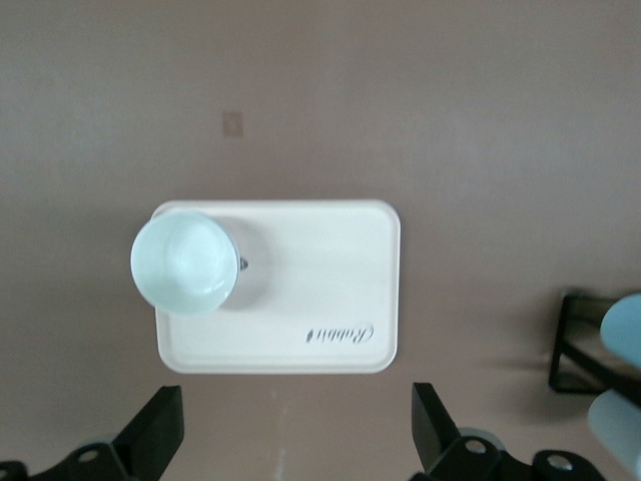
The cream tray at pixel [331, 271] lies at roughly 48.8 centimeters from the camera.
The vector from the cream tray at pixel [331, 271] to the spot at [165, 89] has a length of 29.3 centimeters.
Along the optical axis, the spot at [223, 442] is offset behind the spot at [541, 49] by 8.2 centimeters.
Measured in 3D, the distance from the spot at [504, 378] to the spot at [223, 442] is 38.9 centimeters.
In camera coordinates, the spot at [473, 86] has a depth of 45.3 centimeters.
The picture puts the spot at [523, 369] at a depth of 51.1 centimeters.
